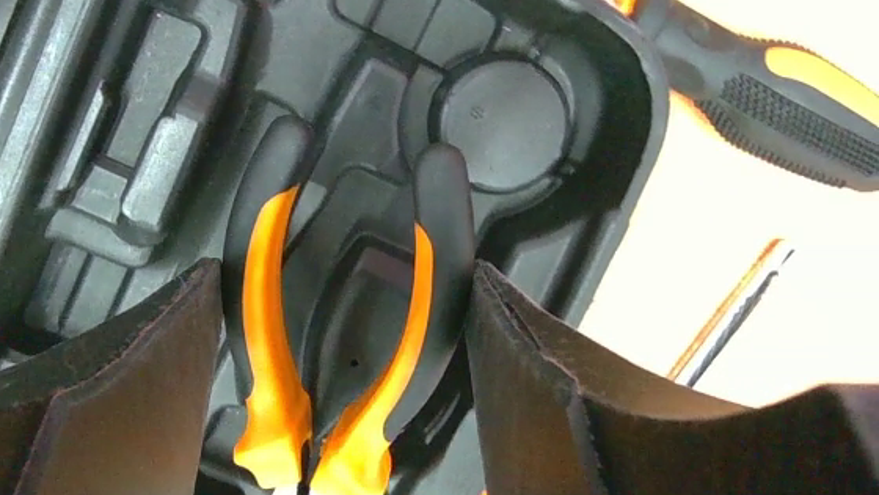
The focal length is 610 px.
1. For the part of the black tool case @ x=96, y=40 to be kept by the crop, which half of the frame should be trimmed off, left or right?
right
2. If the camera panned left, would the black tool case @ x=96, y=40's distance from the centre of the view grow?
no
